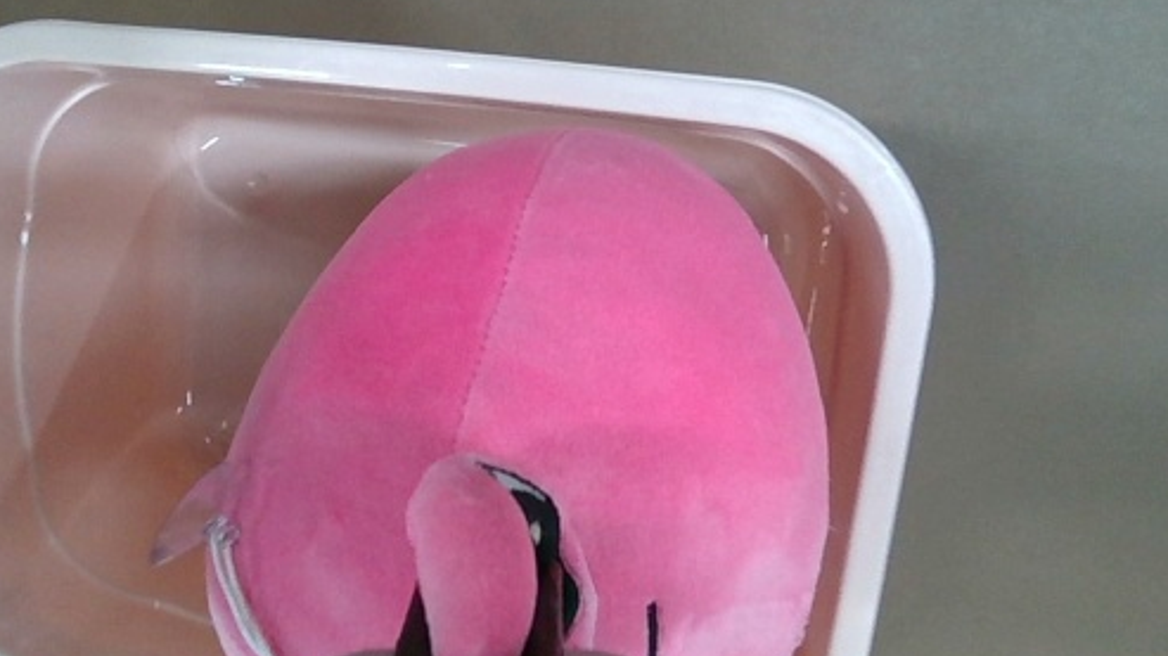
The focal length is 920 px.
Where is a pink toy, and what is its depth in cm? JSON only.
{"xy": [557, 320], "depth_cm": 18.8}
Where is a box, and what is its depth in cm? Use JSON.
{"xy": [126, 200], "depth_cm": 39.7}
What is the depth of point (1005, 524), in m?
0.413
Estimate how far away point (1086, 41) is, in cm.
37.2
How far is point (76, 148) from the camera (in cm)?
35.1
